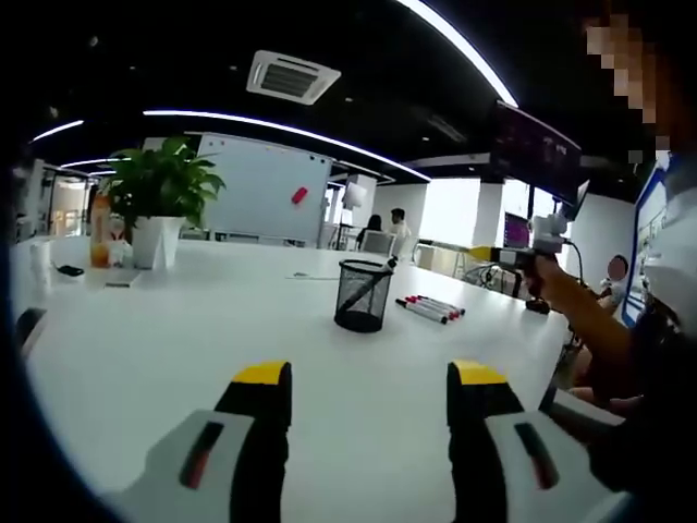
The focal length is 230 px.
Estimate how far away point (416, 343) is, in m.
0.336
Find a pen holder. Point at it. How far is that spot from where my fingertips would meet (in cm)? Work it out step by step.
Where the fingertips would meet: pixel (358, 353), depth ≈ 12.4 cm
Pen holder: pixel (364, 280), depth ≈ 33.3 cm
Ahead = object depth − fingertip depth = 33.3 − 12.4 = 20.9 cm
Right of the fingertips ≈ 0.5 cm
Down from the fingertips ≈ -2.7 cm
Straight-line distance = √(ahead² + right² + down²) = √(20.9² + 0.5² + (-2.7)²) = 21.1 cm
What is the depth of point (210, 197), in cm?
55.2
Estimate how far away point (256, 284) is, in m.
0.476
